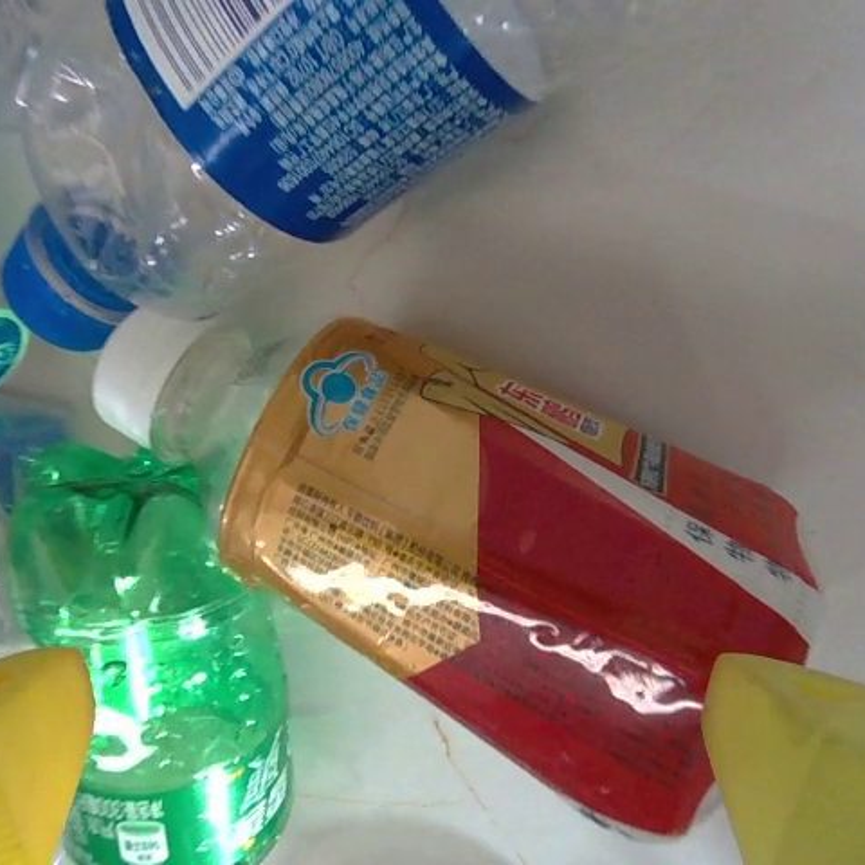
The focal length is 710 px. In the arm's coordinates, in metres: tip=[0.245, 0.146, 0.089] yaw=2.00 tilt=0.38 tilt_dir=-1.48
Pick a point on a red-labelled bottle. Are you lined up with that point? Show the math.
Red-labelled bottle: pixel (537, 595)
Where the gripper would land: (441, 612)
Offset right in the image ≈ 0.015 m
Offset up in the image ≈ 0.005 m
Image right, in the arm's axes = (cos(yaw), sin(yaw)) = (cos(2.00), sin(2.00)) = (-0.416, 0.909)
Image up, in the arm's axes = (-sin(yaw), cos(yaw)) = (-0.909, -0.416)
Move = offset right × image right + offset up × image up = 0.015 × (-0.416, 0.909) + 0.005 × (-0.909, -0.416) = (-0.011, 0.012) m
Goal = tip + move = (0.245, 0.146) + (-0.011, 0.012) = (0.234, 0.158) m
Distance to move = √((-0.011)² + 0.012²) = 0.016 m
Lined up (within 0.02 m)? 0.016 < 0.02, so yes
